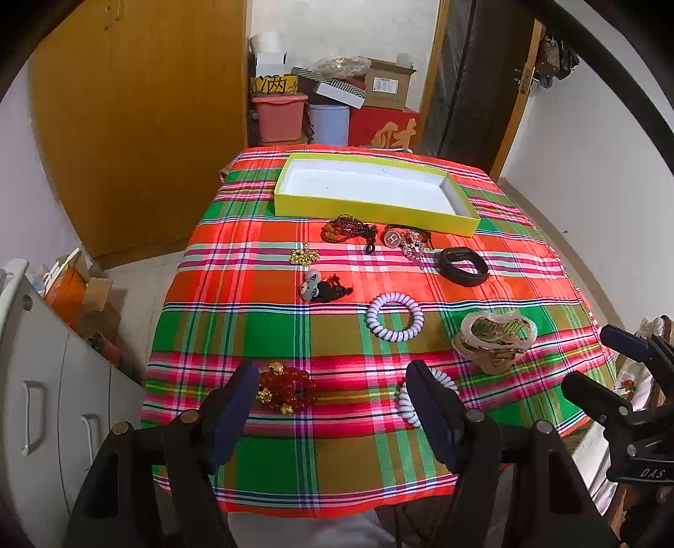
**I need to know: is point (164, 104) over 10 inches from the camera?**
Yes

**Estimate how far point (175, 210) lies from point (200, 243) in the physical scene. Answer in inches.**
27.9

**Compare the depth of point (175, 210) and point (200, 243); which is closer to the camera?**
point (200, 243)

